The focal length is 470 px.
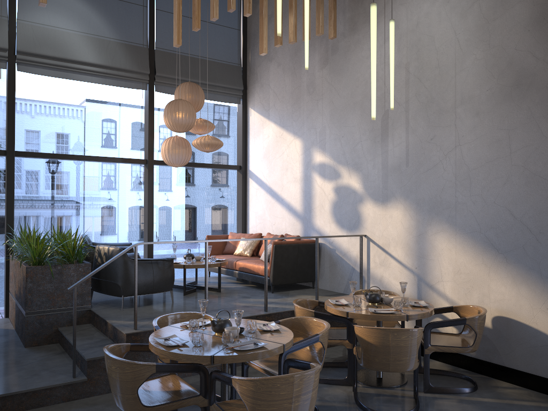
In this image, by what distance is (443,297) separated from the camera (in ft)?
17.7

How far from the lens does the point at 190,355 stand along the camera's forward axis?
3126mm

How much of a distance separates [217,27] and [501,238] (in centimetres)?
628

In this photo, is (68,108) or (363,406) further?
(68,108)

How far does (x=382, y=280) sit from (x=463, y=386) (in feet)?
5.79

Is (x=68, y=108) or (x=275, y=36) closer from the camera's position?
(x=275, y=36)

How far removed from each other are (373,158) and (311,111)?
5.18ft

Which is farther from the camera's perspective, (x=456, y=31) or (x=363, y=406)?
(x=456, y=31)

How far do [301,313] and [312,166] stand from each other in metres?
3.12

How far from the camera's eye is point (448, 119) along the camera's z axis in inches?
211

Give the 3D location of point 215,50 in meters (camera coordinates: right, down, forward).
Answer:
(-1.07, -2.84, 8.69)

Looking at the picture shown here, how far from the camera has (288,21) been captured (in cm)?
794

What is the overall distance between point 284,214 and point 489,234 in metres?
3.69

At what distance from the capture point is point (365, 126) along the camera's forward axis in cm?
642

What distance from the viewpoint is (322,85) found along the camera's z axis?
7177 millimetres

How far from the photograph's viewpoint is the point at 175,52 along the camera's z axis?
27.0 ft

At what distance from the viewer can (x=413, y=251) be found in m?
5.74

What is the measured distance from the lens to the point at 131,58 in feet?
25.6

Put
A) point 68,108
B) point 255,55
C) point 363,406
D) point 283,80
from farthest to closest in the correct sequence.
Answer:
point 68,108
point 255,55
point 283,80
point 363,406

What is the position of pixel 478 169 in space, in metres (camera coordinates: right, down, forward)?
(2.17, -0.38, 5.04)

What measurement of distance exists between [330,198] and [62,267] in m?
3.70

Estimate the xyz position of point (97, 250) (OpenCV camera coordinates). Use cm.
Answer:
(-221, 56, 592)

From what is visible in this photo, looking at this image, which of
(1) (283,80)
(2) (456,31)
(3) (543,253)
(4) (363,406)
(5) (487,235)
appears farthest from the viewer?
(1) (283,80)
